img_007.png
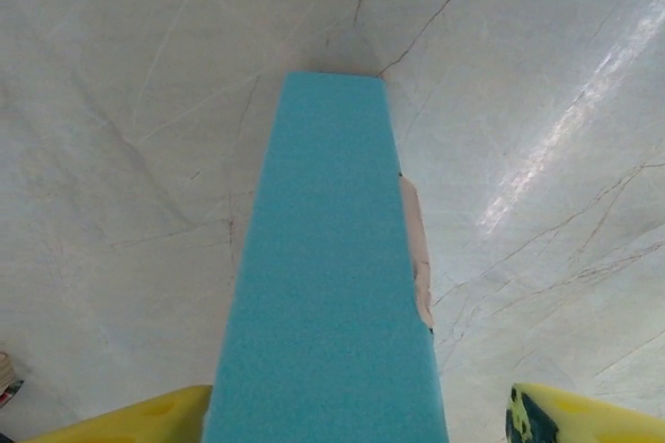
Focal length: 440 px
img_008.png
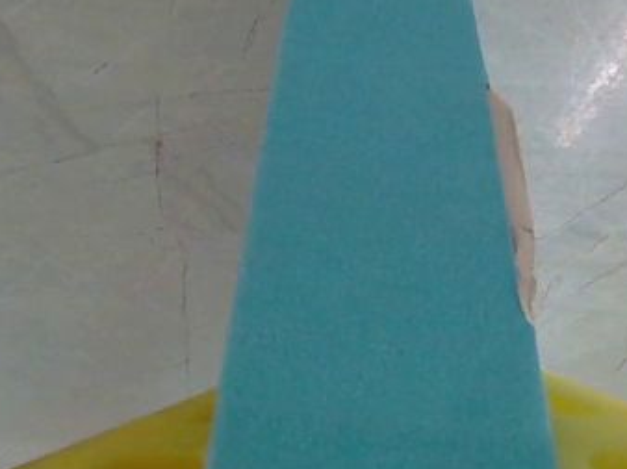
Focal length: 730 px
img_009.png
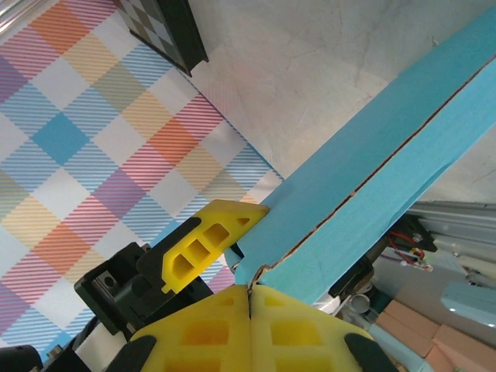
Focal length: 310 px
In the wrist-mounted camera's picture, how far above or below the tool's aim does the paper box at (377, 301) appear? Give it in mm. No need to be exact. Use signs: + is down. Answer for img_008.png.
-28
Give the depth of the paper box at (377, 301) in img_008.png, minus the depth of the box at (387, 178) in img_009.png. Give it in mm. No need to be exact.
-43
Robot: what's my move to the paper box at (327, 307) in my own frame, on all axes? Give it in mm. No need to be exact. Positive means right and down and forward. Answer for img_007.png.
[-6, -30, -7]
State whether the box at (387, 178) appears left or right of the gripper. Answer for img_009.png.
right
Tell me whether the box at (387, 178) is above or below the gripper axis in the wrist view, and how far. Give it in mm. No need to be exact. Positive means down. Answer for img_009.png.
-26
